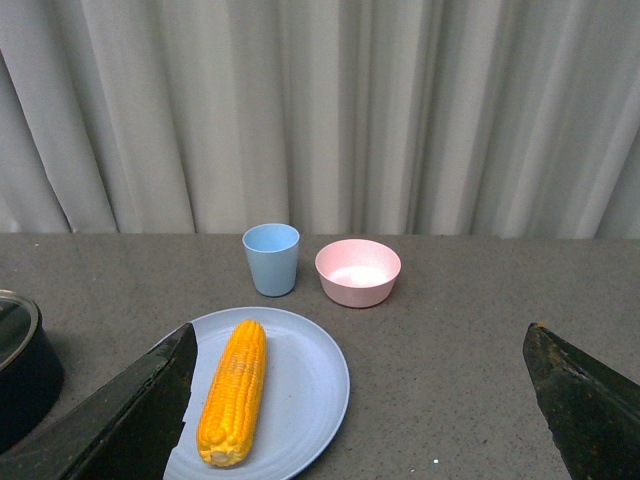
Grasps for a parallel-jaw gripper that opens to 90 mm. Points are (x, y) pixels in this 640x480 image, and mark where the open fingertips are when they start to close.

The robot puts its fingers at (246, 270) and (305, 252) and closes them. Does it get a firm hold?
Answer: Yes

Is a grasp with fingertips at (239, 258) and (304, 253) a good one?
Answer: Yes

